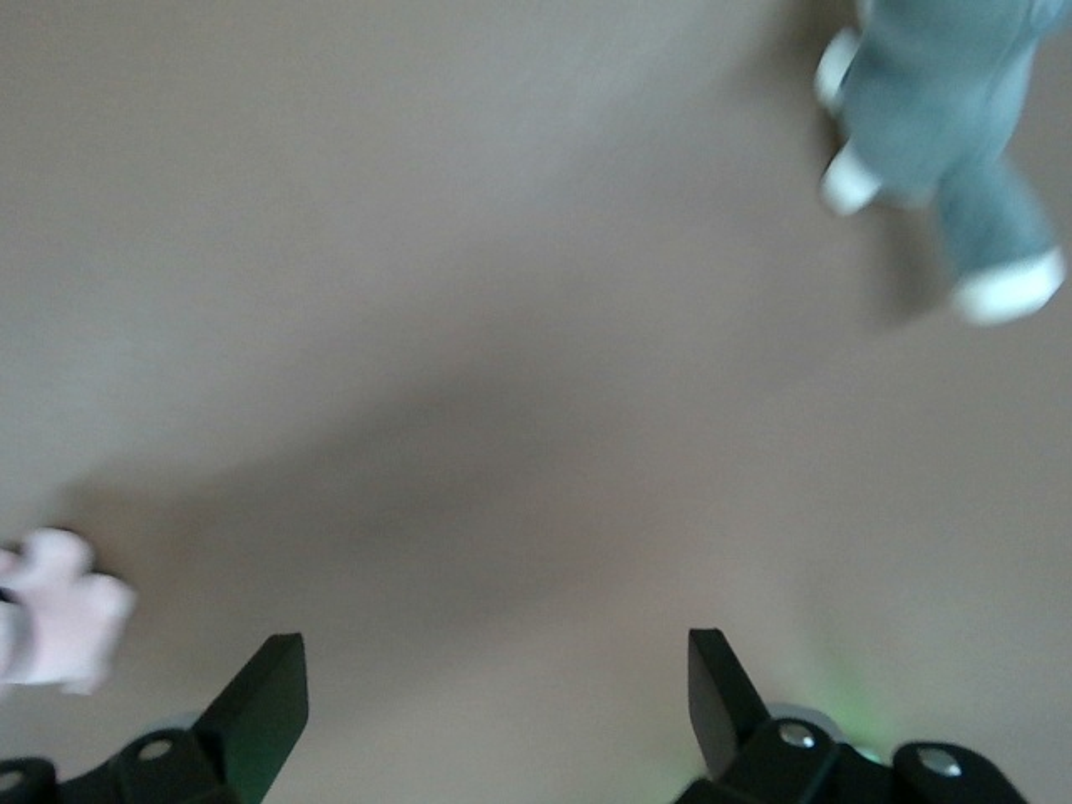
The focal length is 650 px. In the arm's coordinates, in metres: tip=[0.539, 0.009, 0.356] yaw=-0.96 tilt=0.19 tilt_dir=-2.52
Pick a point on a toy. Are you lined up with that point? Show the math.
Toy: at (925, 91)
Going straight down, the gripper lands at: (519, 340)
Error right in the picture ~ 0.241 m
Error up in the picture ~ 0.165 m
Picture right, in the arm's axes = (cos(yaw), sin(yaw)) = (cos(-0.96), sin(-0.96)) = (0.574, -0.819)
Picture up, in the arm's axes = (-sin(yaw), cos(yaw)) = (0.819, 0.574)
Move = error right * picture right + error up * picture up = 0.241 * (0.574, -0.819) + 0.165 * (0.819, 0.574) = (0.273, -0.103) m
Target = tip + move = (0.539, 0.009) + (0.273, -0.103) = (0.812, -0.094) m
Distance to move = sqrt(0.273**2 + (-0.103)**2) = 0.292 m
Lined up (within 0.02 m)? 0.292 >= 0.02, so no
